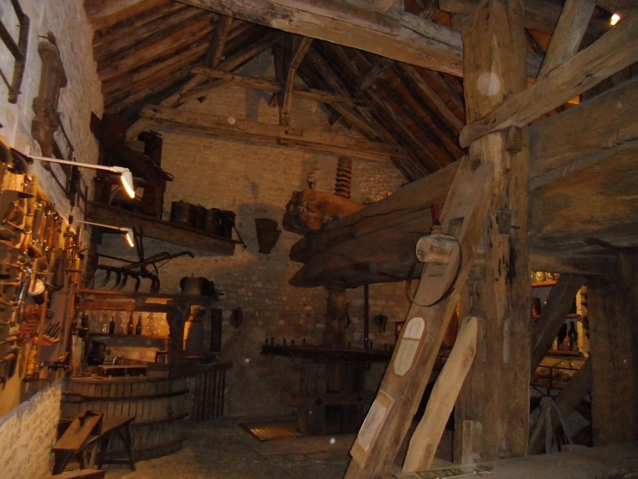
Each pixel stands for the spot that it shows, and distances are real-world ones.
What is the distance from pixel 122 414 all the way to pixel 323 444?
7.83ft

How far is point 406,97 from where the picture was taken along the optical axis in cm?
805

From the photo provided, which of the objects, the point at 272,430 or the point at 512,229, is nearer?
the point at 512,229

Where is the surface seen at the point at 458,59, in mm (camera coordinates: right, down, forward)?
(1066, -1370, 3623)

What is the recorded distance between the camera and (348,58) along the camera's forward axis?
27.2ft

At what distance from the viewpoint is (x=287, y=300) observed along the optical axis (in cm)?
864

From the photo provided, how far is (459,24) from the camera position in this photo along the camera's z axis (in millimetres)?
3283

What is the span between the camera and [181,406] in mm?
5719

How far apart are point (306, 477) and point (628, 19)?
14.5 feet

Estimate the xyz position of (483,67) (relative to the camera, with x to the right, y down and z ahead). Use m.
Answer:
(1.04, -1.08, 2.99)

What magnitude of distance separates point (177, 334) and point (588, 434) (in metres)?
4.90

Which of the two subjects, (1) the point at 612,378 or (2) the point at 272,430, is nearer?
(1) the point at 612,378

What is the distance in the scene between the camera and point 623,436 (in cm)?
348

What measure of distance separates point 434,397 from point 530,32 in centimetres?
425

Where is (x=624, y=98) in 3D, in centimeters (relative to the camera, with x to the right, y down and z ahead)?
(147, -68, 229)

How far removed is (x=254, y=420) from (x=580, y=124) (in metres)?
6.55

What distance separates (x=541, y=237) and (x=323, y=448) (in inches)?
157

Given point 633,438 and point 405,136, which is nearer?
point 633,438

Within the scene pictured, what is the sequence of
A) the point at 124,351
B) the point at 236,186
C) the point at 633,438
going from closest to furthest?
the point at 633,438 → the point at 124,351 → the point at 236,186

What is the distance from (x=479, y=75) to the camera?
9.88ft

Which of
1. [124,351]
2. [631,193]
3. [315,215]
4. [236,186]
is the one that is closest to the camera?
[631,193]

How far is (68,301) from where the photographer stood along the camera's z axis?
14.6ft

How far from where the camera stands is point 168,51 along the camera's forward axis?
680 centimetres
